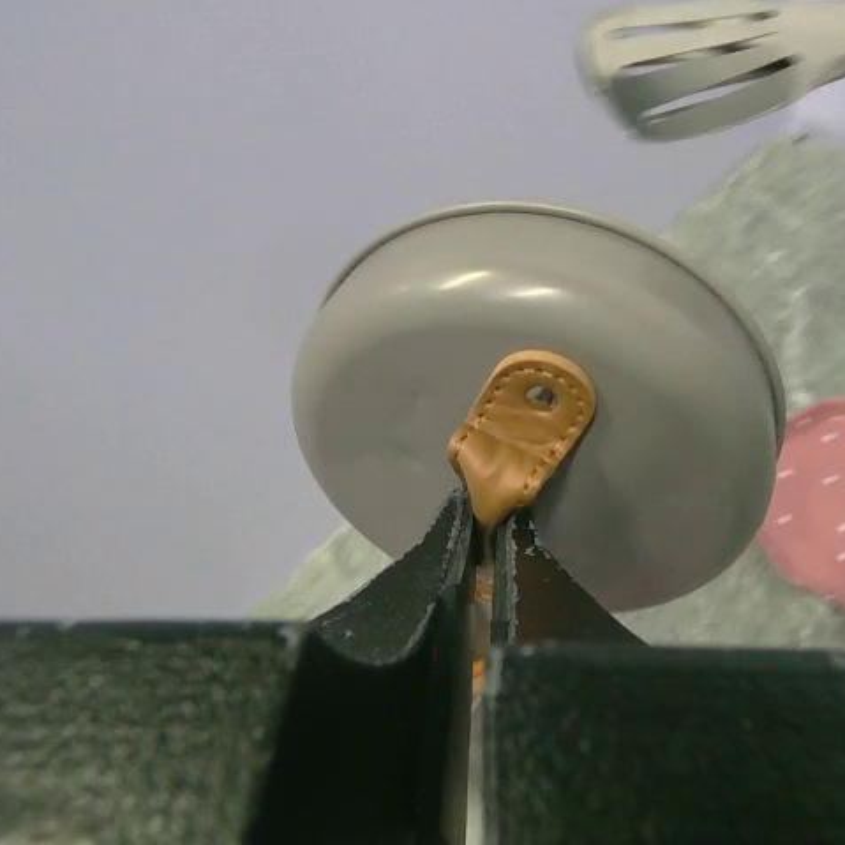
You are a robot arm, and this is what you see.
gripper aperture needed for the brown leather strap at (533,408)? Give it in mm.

roughly 19 millimeters

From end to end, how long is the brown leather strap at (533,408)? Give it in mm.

roughly 32 millimeters

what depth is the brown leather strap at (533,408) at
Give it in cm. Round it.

roughly 13 centimeters

